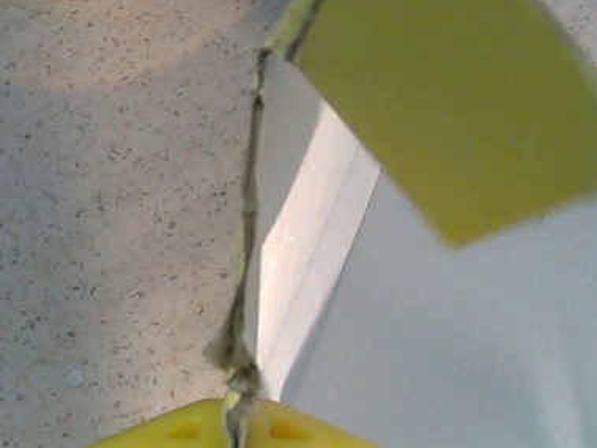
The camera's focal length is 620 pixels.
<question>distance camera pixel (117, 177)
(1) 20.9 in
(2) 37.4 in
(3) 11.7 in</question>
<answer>3</answer>
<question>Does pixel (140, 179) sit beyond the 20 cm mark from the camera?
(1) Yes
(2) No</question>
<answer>1</answer>
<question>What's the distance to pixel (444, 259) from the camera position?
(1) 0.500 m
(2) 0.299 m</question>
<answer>2</answer>
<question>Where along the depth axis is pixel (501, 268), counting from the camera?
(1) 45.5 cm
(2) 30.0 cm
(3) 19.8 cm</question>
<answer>2</answer>
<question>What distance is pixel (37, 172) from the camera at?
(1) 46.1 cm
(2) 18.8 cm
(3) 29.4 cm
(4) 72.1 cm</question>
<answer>3</answer>
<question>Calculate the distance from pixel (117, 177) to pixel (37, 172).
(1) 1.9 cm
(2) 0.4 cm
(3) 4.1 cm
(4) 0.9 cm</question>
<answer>3</answer>
